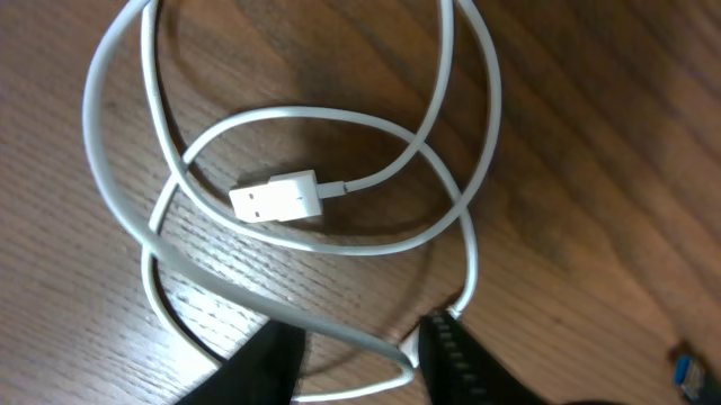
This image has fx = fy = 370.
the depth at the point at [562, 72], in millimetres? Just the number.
112
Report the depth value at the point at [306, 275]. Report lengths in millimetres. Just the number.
124
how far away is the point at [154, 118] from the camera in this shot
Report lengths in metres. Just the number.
0.105
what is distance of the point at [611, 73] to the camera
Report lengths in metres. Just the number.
0.114
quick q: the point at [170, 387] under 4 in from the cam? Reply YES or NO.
NO
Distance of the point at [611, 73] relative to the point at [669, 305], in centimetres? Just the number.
9.5
